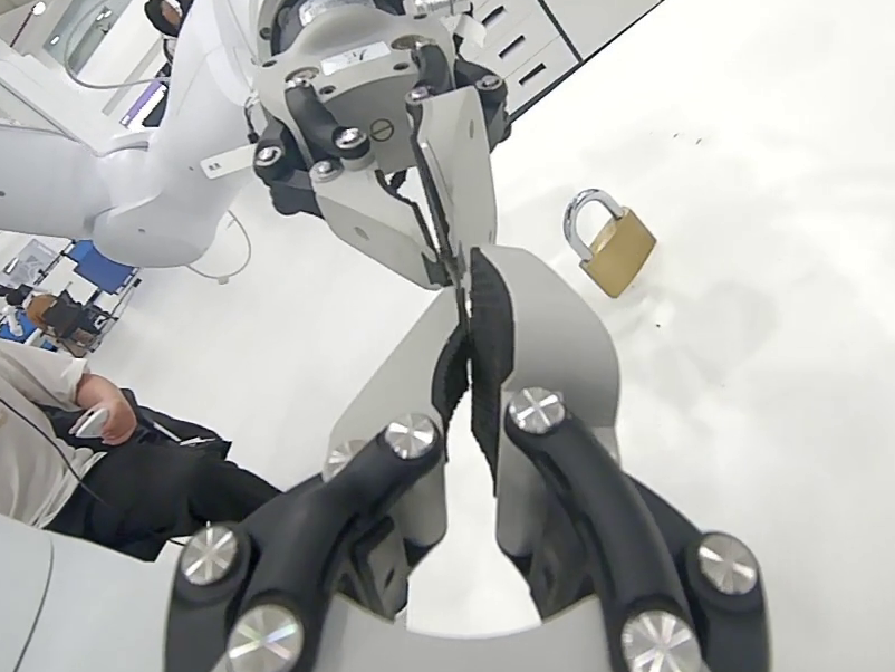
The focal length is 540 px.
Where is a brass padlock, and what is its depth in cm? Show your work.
Position in the image: (612, 247)
Endpoints: (580, 263), (632, 211)
Size in the image = sqrt((632 - 580)^2 + (263 - 211)^2) = 74 px
Physical size ≈ 4.2 cm
Depth = focal length * physical size / size in the image = 540 * 4.2 / 74 = 30.6 cm
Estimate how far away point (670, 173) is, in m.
0.349
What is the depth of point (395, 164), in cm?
19.3
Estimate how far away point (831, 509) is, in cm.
17.8
